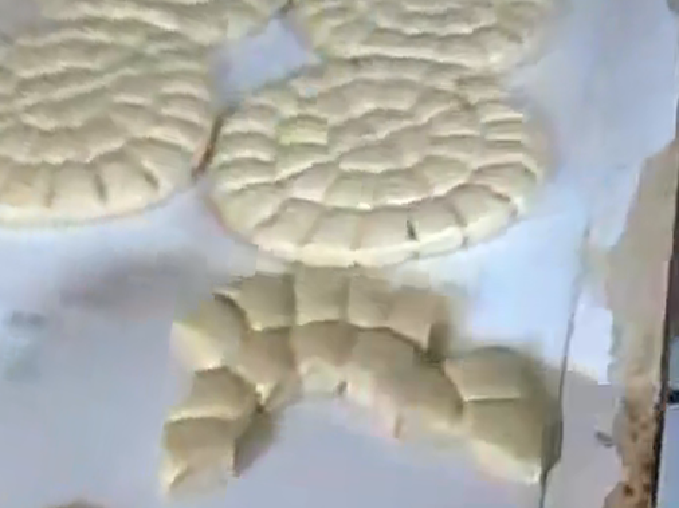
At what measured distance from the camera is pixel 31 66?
3.182ft

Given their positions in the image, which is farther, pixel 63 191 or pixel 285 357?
pixel 63 191

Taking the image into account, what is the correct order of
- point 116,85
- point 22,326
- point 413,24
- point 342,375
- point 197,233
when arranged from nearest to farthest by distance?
point 342,375
point 22,326
point 197,233
point 116,85
point 413,24

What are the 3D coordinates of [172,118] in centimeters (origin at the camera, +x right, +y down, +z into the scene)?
(-14.4, -11.7, 91.6)

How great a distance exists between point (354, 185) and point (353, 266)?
73mm

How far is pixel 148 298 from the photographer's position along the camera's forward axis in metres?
0.80

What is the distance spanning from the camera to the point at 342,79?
0.97 metres

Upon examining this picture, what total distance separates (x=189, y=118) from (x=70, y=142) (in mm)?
108

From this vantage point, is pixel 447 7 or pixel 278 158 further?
pixel 447 7

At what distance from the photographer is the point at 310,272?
79.1 cm

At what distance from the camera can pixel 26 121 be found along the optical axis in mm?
883

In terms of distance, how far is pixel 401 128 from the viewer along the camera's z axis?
0.90m

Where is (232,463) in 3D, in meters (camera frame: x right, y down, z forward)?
(-0.065, 0.128, 0.646)

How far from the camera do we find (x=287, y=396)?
0.69 metres

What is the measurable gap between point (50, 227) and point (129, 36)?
0.26 metres

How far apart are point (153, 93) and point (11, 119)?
125mm

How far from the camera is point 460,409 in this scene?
0.68 meters

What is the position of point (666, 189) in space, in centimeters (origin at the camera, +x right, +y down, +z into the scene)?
(29.9, -5.9, 96.5)

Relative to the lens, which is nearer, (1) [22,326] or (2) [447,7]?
(1) [22,326]

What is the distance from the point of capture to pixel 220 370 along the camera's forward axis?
70.3cm

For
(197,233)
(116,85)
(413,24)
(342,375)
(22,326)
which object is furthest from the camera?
(413,24)

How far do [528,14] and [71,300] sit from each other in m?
0.55

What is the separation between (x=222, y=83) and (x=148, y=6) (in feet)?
0.53
